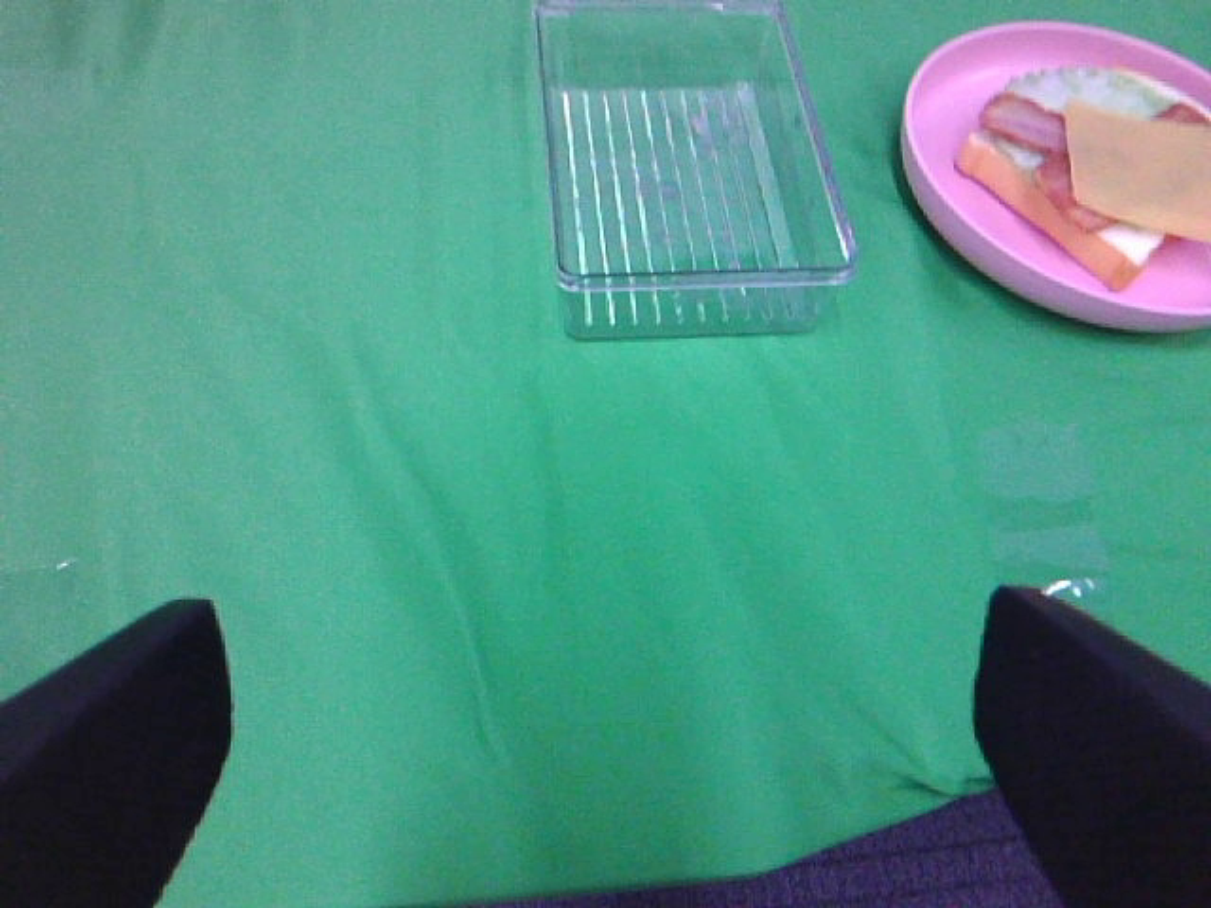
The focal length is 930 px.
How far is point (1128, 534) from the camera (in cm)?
40.4
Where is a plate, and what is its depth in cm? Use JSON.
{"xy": [973, 65], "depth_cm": 53.7}
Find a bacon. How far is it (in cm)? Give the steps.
Location: (1011, 114)
Opposite edges: (985, 106), (1064, 138)
Apparent size = sqrt((1064 - 985)**2 + (138 - 106)**2) = 85 px
Physical size ~ 4.3 cm
Distance = focal length * physical size / apparent size = 930 * 4.3 / 85 = 47.0 cm
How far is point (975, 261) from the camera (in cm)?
46.2
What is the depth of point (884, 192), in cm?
50.4
